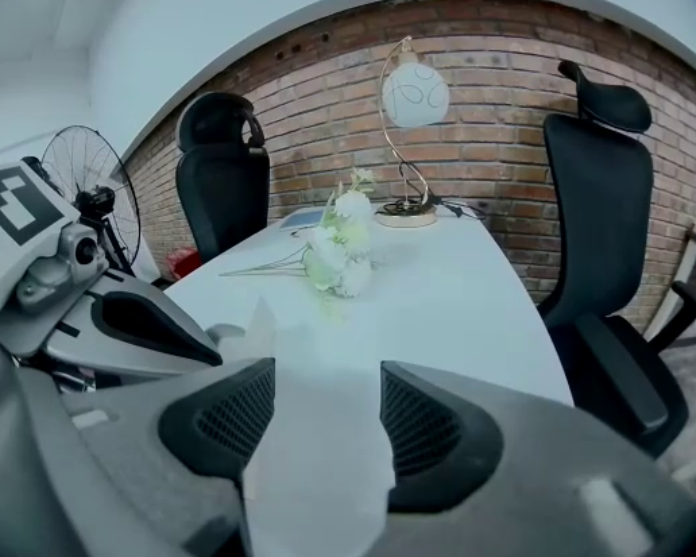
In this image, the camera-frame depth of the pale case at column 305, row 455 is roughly 11 cm.
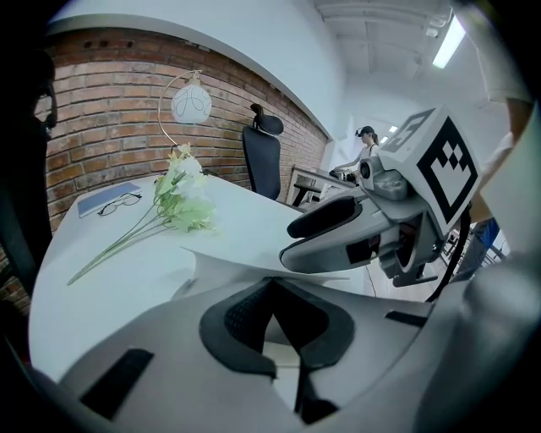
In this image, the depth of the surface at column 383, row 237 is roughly 7 cm.
